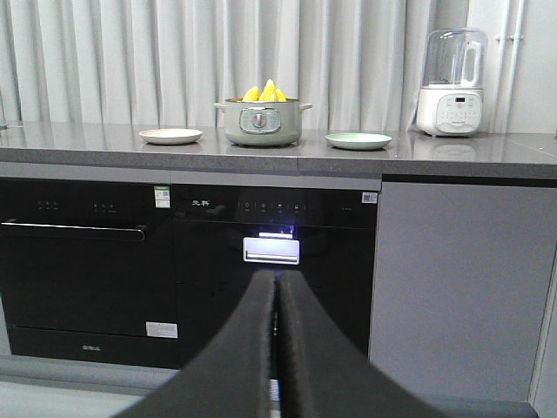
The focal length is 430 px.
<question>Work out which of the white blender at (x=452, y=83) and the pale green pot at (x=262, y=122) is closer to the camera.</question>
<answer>the pale green pot</answer>
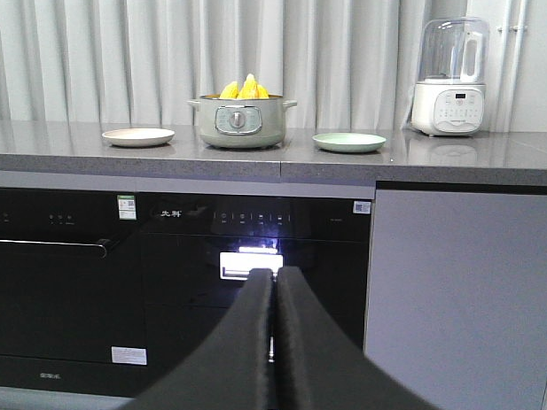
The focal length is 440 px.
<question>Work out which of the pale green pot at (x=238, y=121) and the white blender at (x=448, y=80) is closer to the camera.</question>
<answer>the pale green pot</answer>
